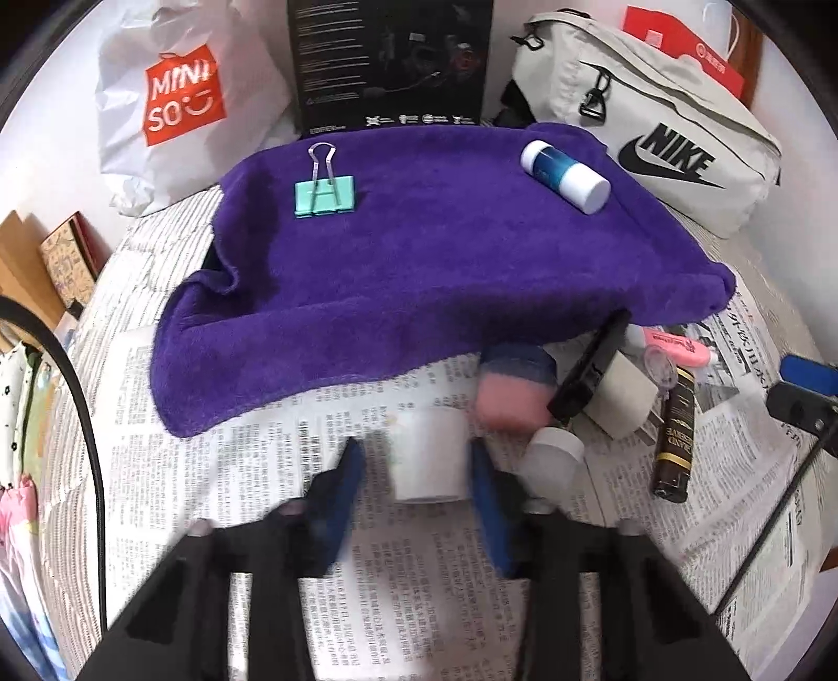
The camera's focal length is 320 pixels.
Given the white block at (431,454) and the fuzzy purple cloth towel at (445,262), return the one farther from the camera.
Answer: The fuzzy purple cloth towel lies farther out.
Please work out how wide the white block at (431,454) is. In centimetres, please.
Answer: About 3 centimetres.
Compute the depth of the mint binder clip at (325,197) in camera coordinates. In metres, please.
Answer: 0.20 metres from the camera.
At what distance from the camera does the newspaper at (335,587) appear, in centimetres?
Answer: 10 centimetres.
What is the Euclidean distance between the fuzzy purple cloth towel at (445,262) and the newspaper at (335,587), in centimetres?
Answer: About 17 centimetres, straight-line.
